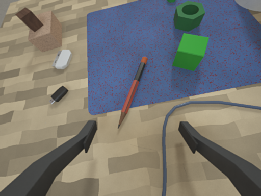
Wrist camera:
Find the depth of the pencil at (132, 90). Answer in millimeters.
148 mm.
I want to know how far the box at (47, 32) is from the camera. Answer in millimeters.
184 mm.
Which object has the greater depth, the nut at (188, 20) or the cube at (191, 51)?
The nut.
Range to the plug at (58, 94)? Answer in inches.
6.4 in.
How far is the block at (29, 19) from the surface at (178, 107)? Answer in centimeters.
26.1 cm.
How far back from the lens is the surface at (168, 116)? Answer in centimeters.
13.6 cm.
